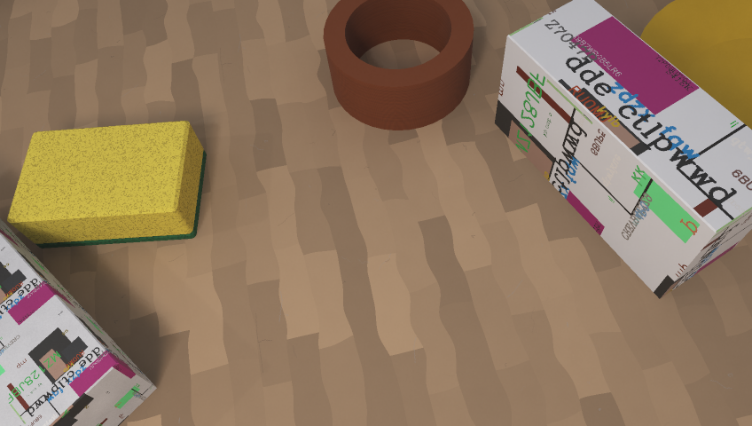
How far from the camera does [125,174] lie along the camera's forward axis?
0.408 m

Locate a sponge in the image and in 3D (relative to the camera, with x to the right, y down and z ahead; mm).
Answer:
[110,185], at (-172, -18, 404)

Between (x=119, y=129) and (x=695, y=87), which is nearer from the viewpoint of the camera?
(x=695, y=87)

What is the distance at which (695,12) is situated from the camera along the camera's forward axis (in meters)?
0.472

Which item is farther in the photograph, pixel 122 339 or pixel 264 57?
pixel 264 57

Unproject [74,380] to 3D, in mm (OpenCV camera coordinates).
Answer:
(-158, 88, 326)

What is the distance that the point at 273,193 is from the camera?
1.441 ft

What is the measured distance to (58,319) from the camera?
344mm

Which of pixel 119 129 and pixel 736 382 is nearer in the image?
pixel 736 382

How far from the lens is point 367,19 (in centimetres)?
47.4

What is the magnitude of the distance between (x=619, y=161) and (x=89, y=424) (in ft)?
1.068

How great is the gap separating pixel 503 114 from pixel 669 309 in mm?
165

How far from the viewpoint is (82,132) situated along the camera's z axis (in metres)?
0.428

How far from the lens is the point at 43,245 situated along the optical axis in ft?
1.400

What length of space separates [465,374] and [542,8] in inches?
12.18

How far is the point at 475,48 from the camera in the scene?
1.614 ft

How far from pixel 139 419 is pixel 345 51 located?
0.892 ft

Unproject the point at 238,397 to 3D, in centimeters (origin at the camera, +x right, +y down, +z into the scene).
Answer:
(-8.2, 10.9, 37.0)

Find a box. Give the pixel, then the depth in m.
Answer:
(628,142), 0.333 m
